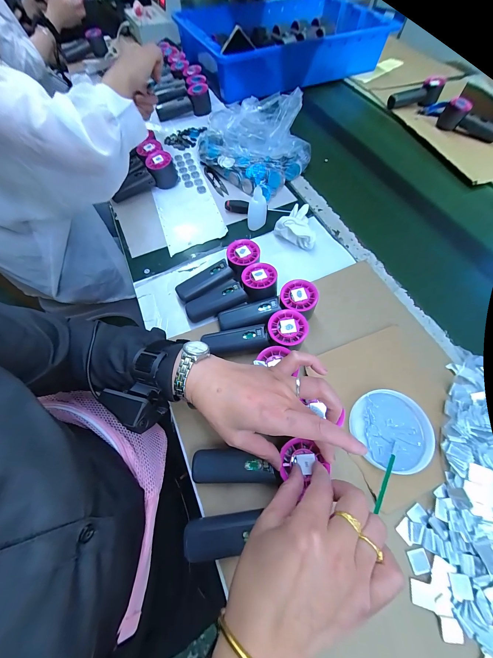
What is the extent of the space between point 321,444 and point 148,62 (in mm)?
750

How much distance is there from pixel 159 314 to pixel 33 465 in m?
0.303

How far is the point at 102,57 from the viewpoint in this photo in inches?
36.24

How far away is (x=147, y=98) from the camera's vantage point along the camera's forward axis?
570 mm

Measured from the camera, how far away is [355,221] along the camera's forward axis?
2.127ft

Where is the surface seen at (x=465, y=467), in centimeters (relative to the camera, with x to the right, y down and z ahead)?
(26.5, 16.7, 29.9)

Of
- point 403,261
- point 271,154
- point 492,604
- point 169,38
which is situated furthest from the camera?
point 169,38

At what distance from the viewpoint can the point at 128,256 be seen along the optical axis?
490 mm

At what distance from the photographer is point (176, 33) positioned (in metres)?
0.855

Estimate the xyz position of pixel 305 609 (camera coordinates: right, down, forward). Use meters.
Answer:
(0.040, 0.189, 0.166)

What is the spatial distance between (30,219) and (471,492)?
33.79 inches

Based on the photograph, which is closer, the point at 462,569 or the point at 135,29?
the point at 462,569

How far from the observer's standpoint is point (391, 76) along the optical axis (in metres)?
0.893

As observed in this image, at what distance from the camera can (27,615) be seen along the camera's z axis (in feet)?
0.428

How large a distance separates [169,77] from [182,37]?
0.702 ft

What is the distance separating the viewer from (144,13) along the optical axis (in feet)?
3.092

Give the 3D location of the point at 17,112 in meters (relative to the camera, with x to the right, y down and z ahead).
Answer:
(-0.312, -0.295, 0.337)

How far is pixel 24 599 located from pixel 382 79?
4.732ft

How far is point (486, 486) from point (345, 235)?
0.442m

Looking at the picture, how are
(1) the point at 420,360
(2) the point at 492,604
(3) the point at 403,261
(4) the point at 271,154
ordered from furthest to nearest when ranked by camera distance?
(3) the point at 403,261 → (4) the point at 271,154 → (1) the point at 420,360 → (2) the point at 492,604

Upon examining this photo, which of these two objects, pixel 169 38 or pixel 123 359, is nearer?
pixel 123 359

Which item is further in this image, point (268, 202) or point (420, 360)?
point (268, 202)

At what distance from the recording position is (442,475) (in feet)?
1.026
